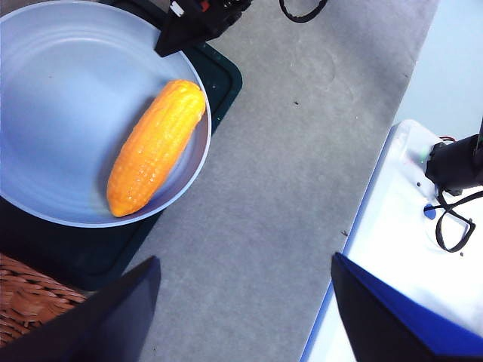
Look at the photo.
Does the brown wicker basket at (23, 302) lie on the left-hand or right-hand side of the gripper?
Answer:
Left, I think.
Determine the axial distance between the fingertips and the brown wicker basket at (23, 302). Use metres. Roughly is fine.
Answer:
0.09 m or so.
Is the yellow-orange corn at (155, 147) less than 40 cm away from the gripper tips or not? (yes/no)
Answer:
yes
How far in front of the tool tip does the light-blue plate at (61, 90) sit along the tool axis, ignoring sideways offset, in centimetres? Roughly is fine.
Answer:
Estimated 22 cm.
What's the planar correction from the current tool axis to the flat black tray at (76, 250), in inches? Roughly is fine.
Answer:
In gripper coordinates, pointing the fingers straight at the flat black tray at (76, 250) calls for a shift of 6 in to the left and 3 in down.
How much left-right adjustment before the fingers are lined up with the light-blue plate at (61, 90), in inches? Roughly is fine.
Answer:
About 7 in to the left, I think.
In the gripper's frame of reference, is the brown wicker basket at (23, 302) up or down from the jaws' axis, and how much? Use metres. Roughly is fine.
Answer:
For the arm to point straight at the brown wicker basket at (23, 302), its up/down shift in the gripper's own frame is 0.10 m down.
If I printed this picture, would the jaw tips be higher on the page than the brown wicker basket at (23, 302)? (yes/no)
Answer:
Yes.
